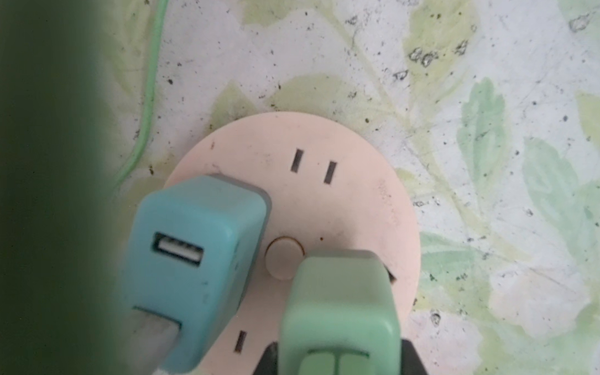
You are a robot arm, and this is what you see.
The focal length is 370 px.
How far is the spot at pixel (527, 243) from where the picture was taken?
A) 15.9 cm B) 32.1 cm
A
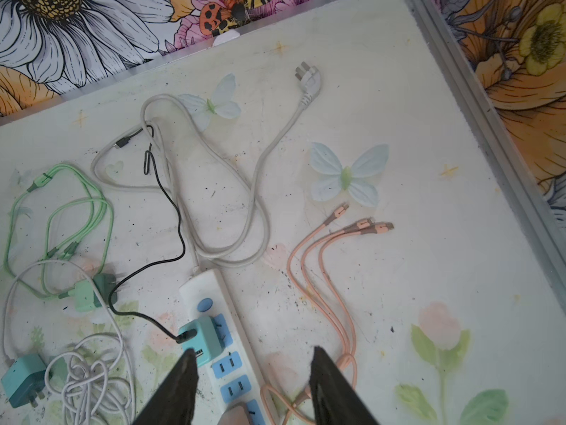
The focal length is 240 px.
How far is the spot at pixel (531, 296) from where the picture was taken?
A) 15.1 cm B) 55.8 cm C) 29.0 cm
C
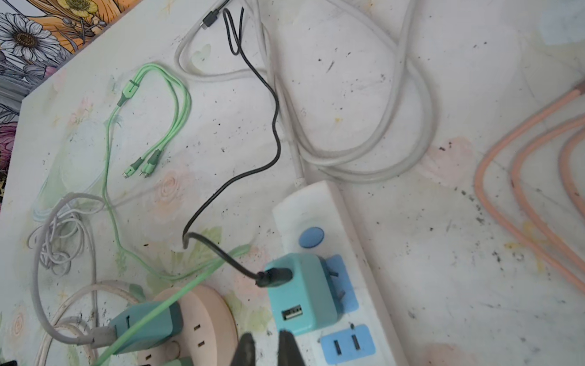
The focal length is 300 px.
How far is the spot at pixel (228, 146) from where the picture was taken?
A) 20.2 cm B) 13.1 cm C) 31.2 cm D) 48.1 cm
C
